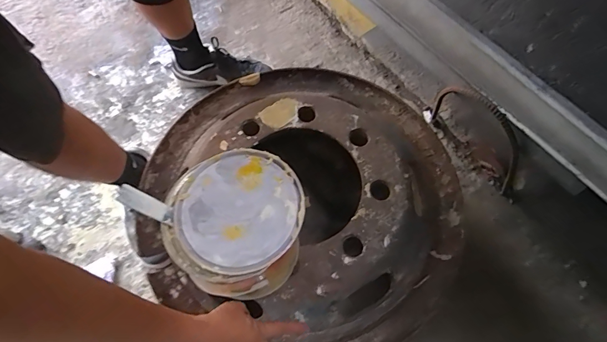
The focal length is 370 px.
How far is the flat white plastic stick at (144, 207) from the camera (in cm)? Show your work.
Edge pixels: (118, 190), (172, 217)
Actual size ~ 6.9 cm
Size in the image = sqrt((172 - 118)**2 + (217 - 190)**2) = 60 px
Depth = focal length * actual size / size in the image = 370 * 6.9 / 60 = 42.5 cm
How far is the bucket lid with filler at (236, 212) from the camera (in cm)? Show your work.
Edge pixels: (166, 202), (305, 202)
Actual size ~ 16.3 cm
Size in the image = 305 - 166 = 139 px
Depth = focal length * actual size / size in the image = 370 * 16.3 / 139 = 43.4 cm
